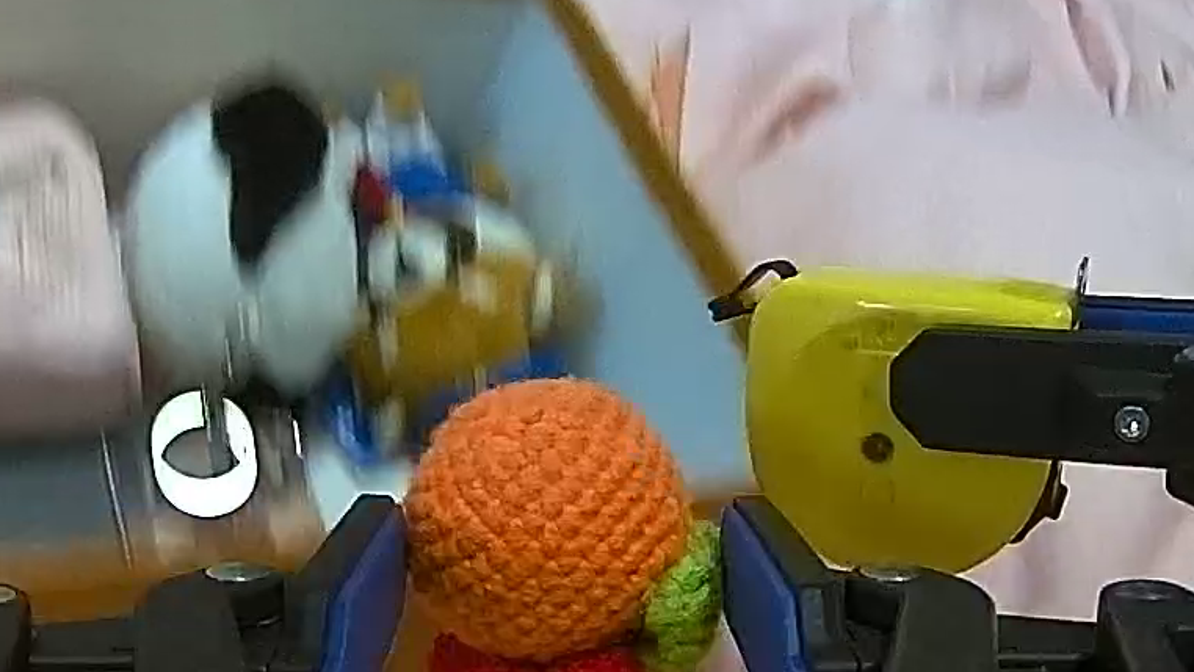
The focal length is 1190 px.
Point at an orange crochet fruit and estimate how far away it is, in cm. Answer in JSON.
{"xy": [549, 511], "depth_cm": 14.6}
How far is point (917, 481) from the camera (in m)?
0.181
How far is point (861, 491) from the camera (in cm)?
18.6
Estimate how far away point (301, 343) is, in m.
0.321
